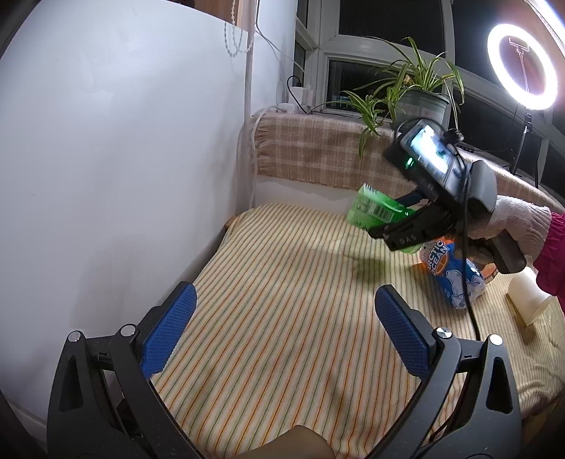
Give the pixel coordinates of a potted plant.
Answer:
(418,98)

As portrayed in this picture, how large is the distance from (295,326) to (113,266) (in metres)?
0.230

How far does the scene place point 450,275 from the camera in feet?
0.800

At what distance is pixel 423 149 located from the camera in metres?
0.156

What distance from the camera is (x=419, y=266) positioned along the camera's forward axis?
32.6cm

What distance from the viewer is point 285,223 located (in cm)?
42.3

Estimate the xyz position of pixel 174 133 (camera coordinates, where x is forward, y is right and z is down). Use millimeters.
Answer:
(257, -150, -132)

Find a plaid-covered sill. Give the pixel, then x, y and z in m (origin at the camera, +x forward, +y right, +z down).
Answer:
[318,155], at (0.413, 0.072, -0.146)

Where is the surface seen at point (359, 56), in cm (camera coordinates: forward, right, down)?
(78.9, 38.5, -86.1)

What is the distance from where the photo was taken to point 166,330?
7.5 centimetres

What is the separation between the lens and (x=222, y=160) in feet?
1.288

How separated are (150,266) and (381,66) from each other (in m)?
1.231

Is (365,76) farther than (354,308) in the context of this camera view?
Yes

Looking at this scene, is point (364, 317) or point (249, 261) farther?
point (249, 261)

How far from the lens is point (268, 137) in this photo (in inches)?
16.84

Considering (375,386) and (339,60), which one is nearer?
(375,386)

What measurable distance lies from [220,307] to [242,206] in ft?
0.975

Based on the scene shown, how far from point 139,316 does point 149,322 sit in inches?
10.11

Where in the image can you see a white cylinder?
(528, 297)

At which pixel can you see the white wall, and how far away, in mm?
(105,158), 166 mm

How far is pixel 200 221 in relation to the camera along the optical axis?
37.3 centimetres
